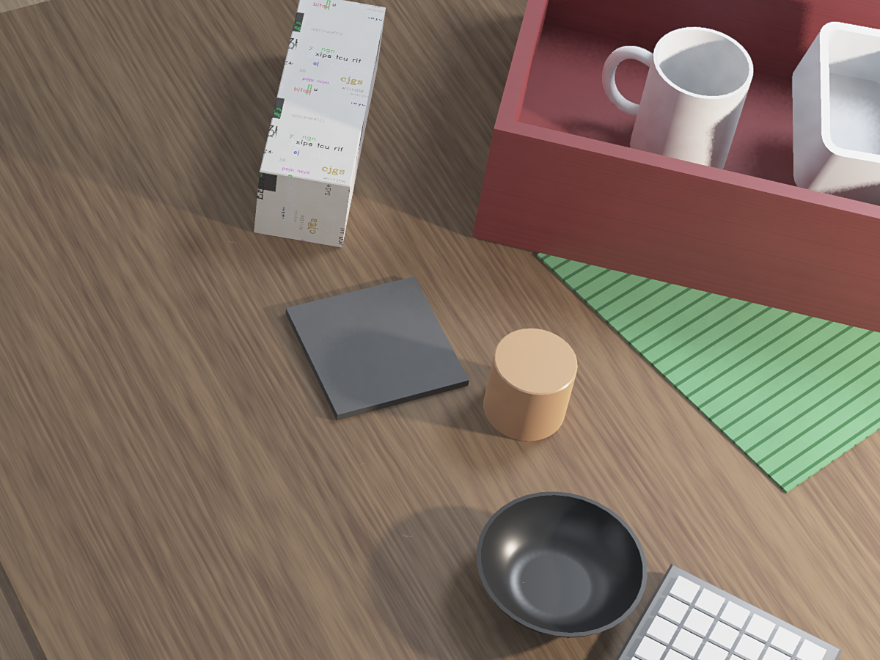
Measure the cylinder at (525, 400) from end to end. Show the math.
Real span: about 8.0 cm
Endpoints: (517, 439), (542, 330)
Span in the image = sqrt((542 - 517)^2 + (439 - 330)^2) = 112 px
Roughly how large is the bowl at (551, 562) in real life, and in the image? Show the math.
Real span: about 11.6 cm
Endpoints: (478, 544), (645, 585)
Span in the image = sqrt((645 - 478)^2 + (585 - 544)^2) = 172 px
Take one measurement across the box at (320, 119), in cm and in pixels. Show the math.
Real span: about 6.9 cm
Endpoints: (273, 110), (364, 128)
Span in the image = sqrt((364 - 273)^2 + (128 - 110)^2) = 93 px
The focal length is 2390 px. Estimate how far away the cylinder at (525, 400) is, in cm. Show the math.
Depth = focal length * real span / span in the image = 2390 * 8.0 / 112 = 170.7 cm
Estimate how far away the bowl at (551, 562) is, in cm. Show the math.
Depth = focal length * real span / span in the image = 2390 * 11.6 / 172 = 161.2 cm
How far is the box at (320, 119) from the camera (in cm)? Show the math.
Depth = focal length * real span / span in the image = 2390 * 6.9 / 93 = 177.3 cm
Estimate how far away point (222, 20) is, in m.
1.95
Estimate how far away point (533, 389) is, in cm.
167.6
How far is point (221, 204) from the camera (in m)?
1.82
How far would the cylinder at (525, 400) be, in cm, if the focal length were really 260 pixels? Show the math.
Depth = focal length * real span / span in the image = 260 * 8.0 / 112 = 18.6 cm
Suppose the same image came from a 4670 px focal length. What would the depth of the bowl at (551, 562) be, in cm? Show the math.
Depth = focal length * real span / span in the image = 4670 * 11.6 / 172 = 315.0 cm
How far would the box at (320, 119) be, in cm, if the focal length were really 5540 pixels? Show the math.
Depth = focal length * real span / span in the image = 5540 * 6.9 / 93 = 411.0 cm
